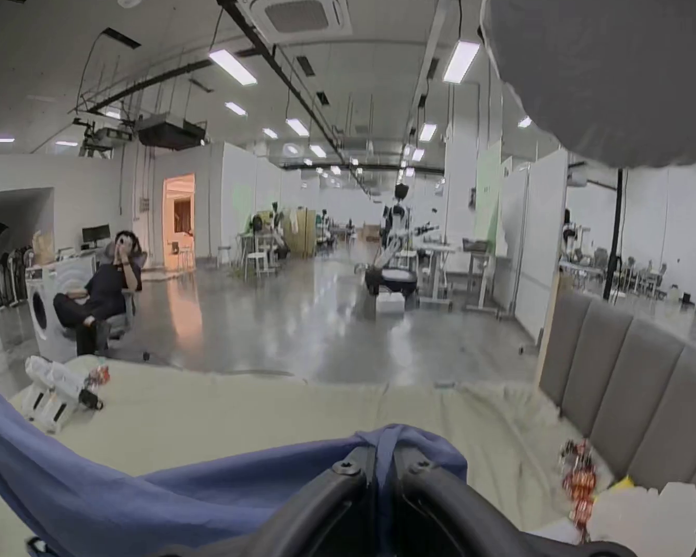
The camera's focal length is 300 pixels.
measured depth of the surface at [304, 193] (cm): 712
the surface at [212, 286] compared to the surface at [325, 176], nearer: surface at [212, 286]
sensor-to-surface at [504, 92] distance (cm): 489
